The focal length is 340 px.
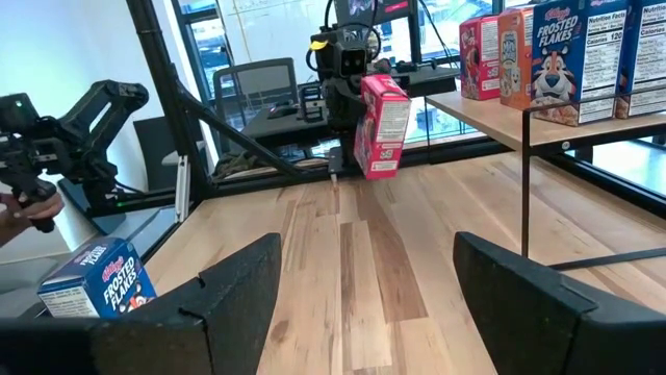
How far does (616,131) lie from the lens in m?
0.313

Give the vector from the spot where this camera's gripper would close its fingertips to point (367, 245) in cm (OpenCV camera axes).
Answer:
(2.9, 6.3, 37.2)

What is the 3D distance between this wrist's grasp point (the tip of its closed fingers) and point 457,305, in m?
0.279

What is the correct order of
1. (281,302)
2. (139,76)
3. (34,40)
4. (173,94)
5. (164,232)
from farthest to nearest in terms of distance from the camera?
(139,76), (34,40), (173,94), (164,232), (281,302)

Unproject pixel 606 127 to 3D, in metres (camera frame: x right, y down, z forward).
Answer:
(0.257, -0.058, 0.323)

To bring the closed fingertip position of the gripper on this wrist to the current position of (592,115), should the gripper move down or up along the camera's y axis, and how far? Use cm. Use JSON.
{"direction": "up", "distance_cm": 9.1}

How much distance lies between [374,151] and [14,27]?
3262 mm

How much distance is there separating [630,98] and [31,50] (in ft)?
11.515

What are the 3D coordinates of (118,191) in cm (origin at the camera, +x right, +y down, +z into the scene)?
(-54.2, 0.8, 81.9)

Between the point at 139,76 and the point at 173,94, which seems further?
the point at 139,76

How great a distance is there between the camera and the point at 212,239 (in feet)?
1.912

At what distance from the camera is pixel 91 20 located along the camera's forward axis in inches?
121.97

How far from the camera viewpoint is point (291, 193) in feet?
2.378

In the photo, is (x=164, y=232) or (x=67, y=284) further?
(x=164, y=232)

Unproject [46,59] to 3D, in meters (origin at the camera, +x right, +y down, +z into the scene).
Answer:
(-2.295, -0.997, 2.612)

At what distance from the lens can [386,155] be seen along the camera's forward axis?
1.490ft

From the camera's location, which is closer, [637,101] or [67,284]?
[67,284]

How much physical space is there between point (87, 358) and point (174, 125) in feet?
2.516

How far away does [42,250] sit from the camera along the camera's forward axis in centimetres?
263.9

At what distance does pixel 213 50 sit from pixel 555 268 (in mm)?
3720

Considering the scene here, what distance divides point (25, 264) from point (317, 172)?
3063 millimetres

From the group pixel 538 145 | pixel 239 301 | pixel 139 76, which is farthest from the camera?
pixel 139 76

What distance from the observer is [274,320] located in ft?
1.213

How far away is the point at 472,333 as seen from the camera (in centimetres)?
30.8

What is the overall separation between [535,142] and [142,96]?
884mm

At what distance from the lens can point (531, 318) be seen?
6.9 centimetres

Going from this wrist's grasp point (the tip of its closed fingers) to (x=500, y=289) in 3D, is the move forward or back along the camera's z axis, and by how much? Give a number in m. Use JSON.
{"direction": "back", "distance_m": 0.029}
